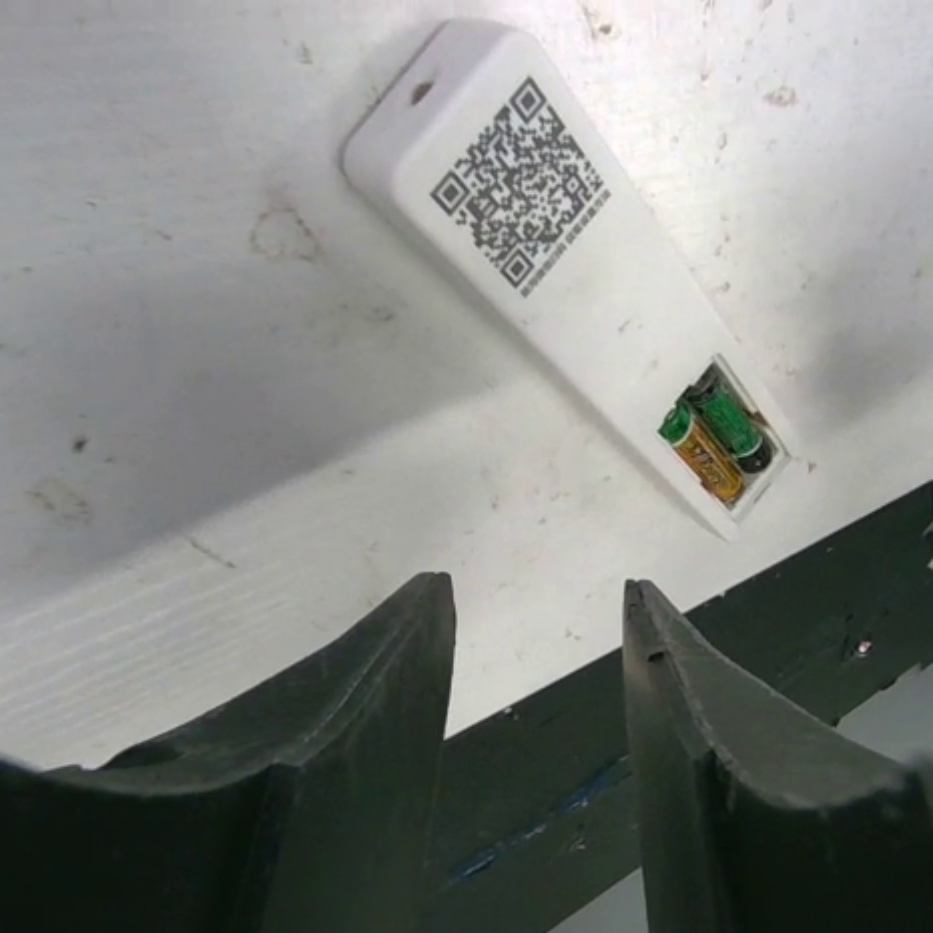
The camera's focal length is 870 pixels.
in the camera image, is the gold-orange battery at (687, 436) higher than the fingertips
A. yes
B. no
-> A.
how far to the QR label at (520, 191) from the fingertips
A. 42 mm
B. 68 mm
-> B.
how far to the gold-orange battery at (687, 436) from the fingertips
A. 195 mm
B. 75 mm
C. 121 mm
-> B.
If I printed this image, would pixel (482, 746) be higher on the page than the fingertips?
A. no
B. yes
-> A.
